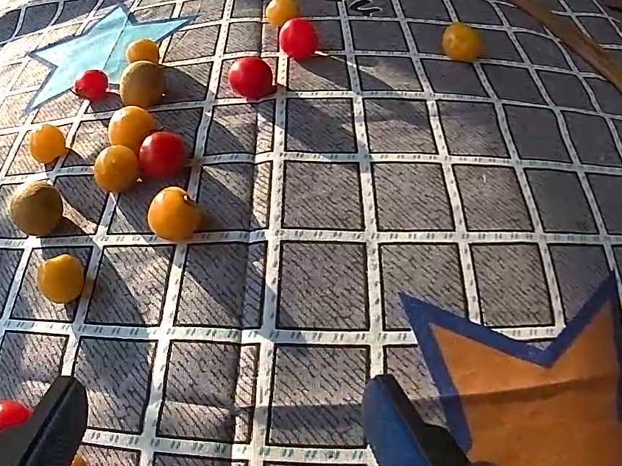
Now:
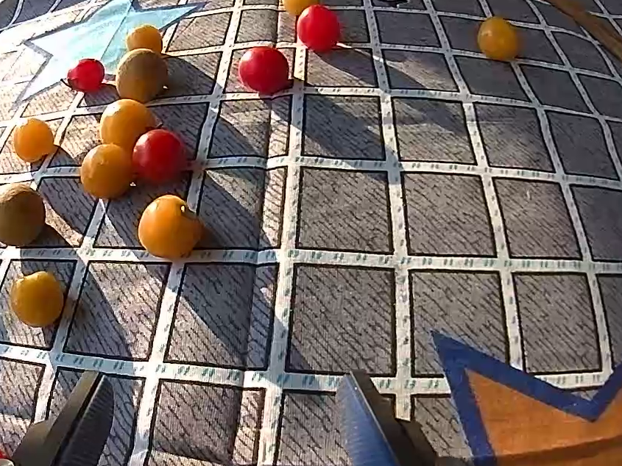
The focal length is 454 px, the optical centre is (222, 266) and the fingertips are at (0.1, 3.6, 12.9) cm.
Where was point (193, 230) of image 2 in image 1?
[194, 216]
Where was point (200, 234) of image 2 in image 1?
[200, 220]
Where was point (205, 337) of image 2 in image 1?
[208, 304]
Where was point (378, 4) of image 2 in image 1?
[353, 14]
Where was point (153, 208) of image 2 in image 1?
[160, 198]
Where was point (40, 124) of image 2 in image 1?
[53, 129]
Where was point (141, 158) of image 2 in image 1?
[147, 157]
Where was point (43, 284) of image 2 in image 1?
[66, 265]
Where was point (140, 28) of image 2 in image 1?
[139, 41]
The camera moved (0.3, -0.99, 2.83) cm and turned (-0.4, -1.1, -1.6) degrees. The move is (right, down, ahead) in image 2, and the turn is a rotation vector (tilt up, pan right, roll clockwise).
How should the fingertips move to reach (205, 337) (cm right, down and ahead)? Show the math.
Same point in image 1: (208, 304)
Lens distortion: small
Without the rotation = (208, 304) rotated by (0.4, 1.1, 1.6) degrees = (216, 301)
Shift in y = 301 - 337 = -36 px
Pixels from centre = 301 - 266 = 35 px
Depth = (focal length * move down - pixels from centre * move ahead) / shift = (454 * (-0.99) - 35 * 2.83) / (-36) = (-449.46 - 99.05) / (-36) = -548.51 / (-36) = 15.2 cm
Right of the camera = (x - centre x) * depth / focal length = (205 - 222) * 15.2 / 454 = -0.6 cm
Down from the camera = (y - centre y) * depth / focal length = (337 - 266) * 15.2 / 454 = 2.4 cm
From the fingertips = (right, down, depth) - fingertips = (-0.6, 2.4, 15.2) - (0.1, 3.6, 12.9) = (-0.7, -1.2, 2.3) cm
Between the fingers? no
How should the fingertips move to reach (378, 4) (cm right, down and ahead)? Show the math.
Same point in image 1: (353, 14)
Lens distortion: too large to triangulate
Estimated depth ~ 22.7 cm
Right of the camera ~ 9.3 cm
Down from the camera ~ -15.7 cm
From the fingertips = (right, down, depth) - fingertips = (9.3, -15.7, 22.7) - (0.1, 3.6, 12.9) = (9.2, -19.3, 9.8) cm
Between the fingers? no
